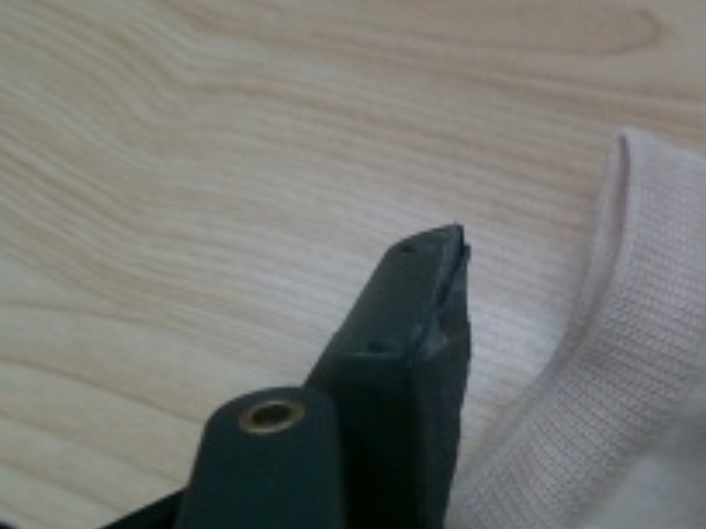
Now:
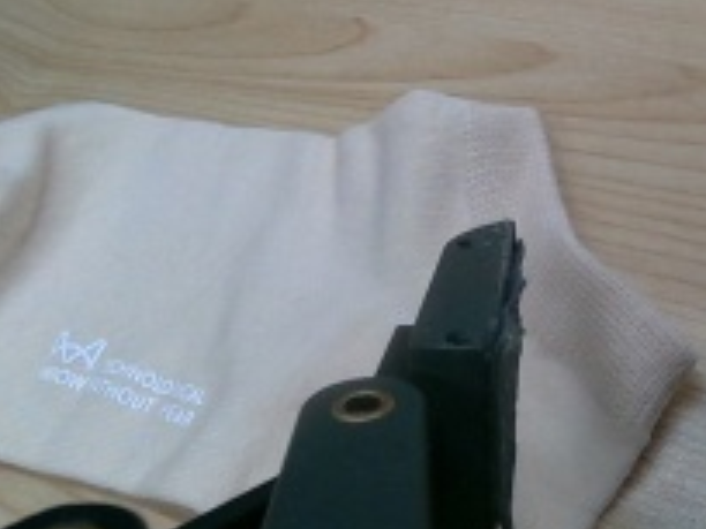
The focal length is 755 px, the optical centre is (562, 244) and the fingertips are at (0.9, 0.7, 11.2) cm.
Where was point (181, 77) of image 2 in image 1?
[414, 65]
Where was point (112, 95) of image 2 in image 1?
[322, 80]
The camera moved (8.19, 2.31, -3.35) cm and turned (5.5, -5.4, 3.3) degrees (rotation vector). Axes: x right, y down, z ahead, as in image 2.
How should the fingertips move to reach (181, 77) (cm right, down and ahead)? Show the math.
In image 1: (414, 65)
Lens distortion: small
Corrected for the turn = (414, 65) rotated by (-5.5, 5.4, -3.3) degrees = (481, 149)
Disparity in x = 481 - 181 = 300 px
Pixels from centre = 481 - 562 = -81 px
Depth = (focal length × move right - pixels from centre × move ahead) / disparity = (755 × 8.19 - (-81) × (-3.35)) / 300 = (6183.45 - 271.35) / 300 = 5912.1 / 300 = 19.7 cm
Right of the camera = (x - centre x) × depth / focal length = (181 - 562) × 19.7 / 755 = -9.9 cm
Down from the camera = (y - centre y) × depth / focal length = (77 - 244) × 19.7 / 755 = -4.4 cm
Offset = (right, down, depth) - fingertips = (-9.9, -4.4, 19.7) - (0.9, 0.7, 11.2) = (-10.8, -5.1, 8.5) cm
If I closed now, would that point be between the fingertips? no
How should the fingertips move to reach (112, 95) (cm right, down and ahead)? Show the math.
In image 1: (322, 80)
Lens distortion: small
Corrected for the turn = (322, 80) rotated by (-5.5, 5.4, -3.3) degrees = (395, 169)
Disparity in x = 395 - 112 = 283 px
Pixels from centre = 395 - 562 = -167 px
Depth = (focal length × move right - pixels from centre × move ahead) / disparity = (755 × 8.19 - (-167) × (-3.35)) / 283 = (6183.45 - 559.45) / 283 = 5624 / 283 = 19.9 cm
Right of the camera ≈ -12.0 cm
Down from the camera ≈ -4.0 cm
Offset = (right, down, depth) - fingertips = (-12.0, -4.0, 19.9) - (0.9, 0.7, 11.2) = (-12.9, -4.7, 8.7) cm
If I closed now, would that point be between the fingertips? no
